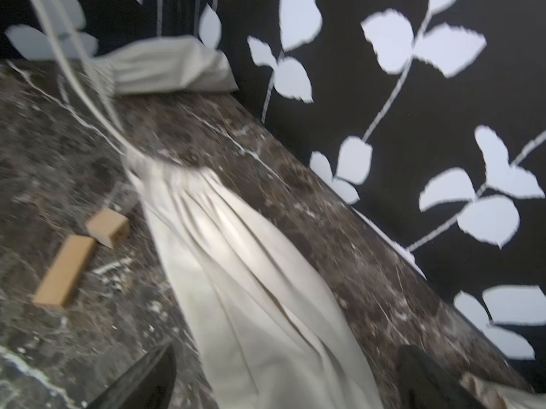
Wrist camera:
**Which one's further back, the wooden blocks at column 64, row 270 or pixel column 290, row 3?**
The farther one is pixel column 290, row 3.

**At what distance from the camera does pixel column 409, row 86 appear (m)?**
That's 0.392 metres.

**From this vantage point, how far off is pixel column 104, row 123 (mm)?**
It's 424 millimetres away.

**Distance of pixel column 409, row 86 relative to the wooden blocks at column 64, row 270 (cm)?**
They're about 51.7 centimetres apart.

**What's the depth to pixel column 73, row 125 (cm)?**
Close to 40.8 centimetres.

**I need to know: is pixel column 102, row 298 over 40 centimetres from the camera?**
no

